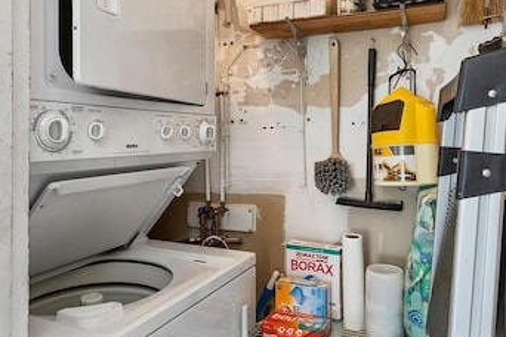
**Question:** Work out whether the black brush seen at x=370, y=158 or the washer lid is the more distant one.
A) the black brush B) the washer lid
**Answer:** A)

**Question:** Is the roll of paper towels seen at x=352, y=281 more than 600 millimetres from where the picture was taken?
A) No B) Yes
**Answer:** B)

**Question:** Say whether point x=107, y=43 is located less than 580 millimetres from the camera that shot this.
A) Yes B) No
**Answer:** B)

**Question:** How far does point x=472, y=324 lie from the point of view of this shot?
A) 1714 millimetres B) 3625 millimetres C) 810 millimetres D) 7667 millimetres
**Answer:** C)

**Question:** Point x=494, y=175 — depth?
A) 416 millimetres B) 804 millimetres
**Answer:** B)

